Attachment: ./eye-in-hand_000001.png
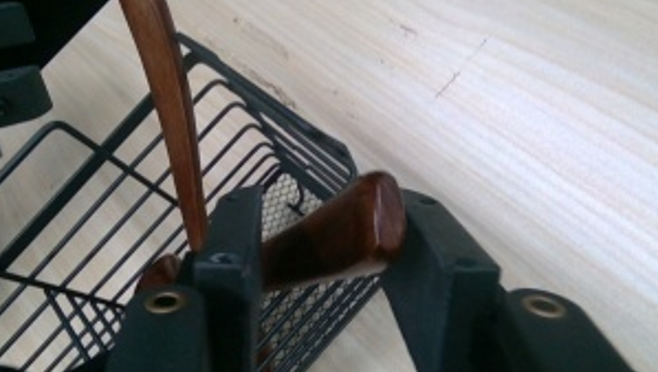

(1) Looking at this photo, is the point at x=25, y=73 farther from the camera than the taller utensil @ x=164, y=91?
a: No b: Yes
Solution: b: Yes
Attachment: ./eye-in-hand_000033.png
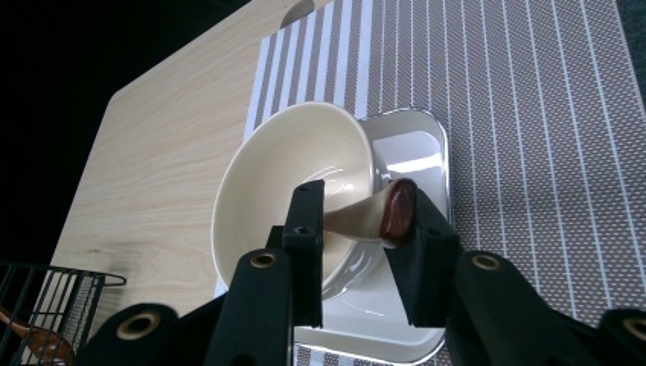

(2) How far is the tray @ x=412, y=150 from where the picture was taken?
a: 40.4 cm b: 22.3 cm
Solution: b: 22.3 cm
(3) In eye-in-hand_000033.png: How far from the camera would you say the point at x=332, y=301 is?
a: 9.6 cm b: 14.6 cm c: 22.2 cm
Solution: c: 22.2 cm
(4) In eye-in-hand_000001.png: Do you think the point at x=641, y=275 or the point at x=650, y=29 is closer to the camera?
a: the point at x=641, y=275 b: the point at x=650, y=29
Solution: a: the point at x=641, y=275
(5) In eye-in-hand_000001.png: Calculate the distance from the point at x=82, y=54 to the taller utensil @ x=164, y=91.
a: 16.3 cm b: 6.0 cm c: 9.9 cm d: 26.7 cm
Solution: d: 26.7 cm
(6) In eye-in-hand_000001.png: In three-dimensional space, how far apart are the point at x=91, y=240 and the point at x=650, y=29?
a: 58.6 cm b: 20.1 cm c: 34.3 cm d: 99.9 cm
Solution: c: 34.3 cm
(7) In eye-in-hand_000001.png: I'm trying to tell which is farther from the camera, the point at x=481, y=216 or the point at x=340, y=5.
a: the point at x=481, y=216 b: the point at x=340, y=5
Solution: b: the point at x=340, y=5
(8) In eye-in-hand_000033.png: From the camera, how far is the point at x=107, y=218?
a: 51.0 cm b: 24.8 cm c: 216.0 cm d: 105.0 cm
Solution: a: 51.0 cm
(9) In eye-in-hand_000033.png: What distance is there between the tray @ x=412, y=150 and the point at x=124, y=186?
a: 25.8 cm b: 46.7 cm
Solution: b: 46.7 cm
